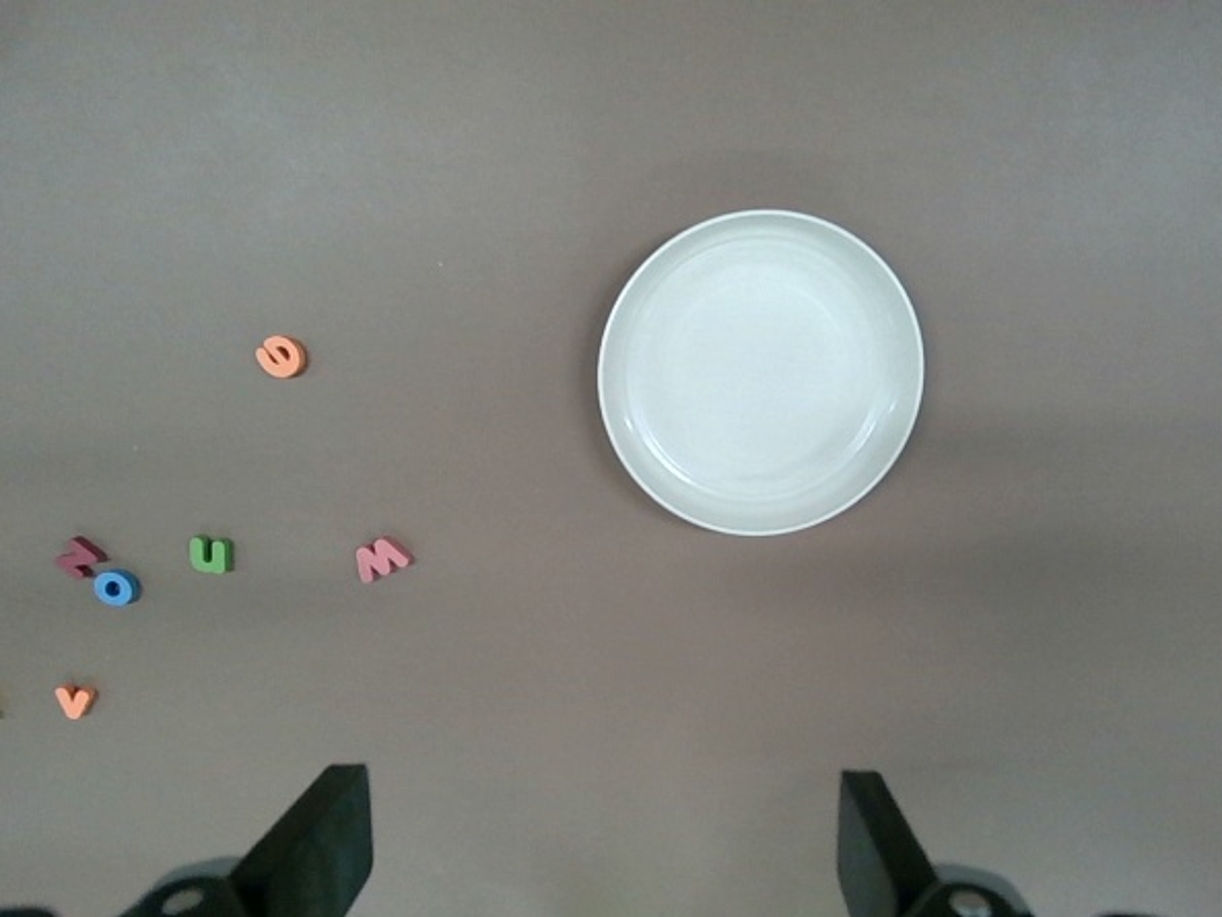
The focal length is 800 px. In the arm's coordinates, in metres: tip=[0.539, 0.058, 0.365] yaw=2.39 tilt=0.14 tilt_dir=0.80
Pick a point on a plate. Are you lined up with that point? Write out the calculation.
Plate: at (763, 355)
Where the gripper would land: (642, 449)
Offset right in the image ≈ 0.077 m
Offset up in the image ≈ 0.057 m
Image right, in the arm's axes = (cos(yaw), sin(yaw)) = (cos(2.39), sin(2.39)) = (-0.731, 0.683)
Image up, in the arm's axes = (-sin(yaw), cos(yaw)) = (-0.683, -0.731)
Move = offset right × image right + offset up × image up = 0.077 × (-0.731, 0.683) + 0.057 × (-0.683, -0.731) = (-0.095, 0.011) m
New position = tip + move = (0.539, 0.058) + (-0.095, 0.011) = (0.444, 0.069) m
Distance to move = √((-0.095)² + 0.011²) = 0.096 m
Lined up (within 0.02 m)? 0.096 ≥ 0.02, so no
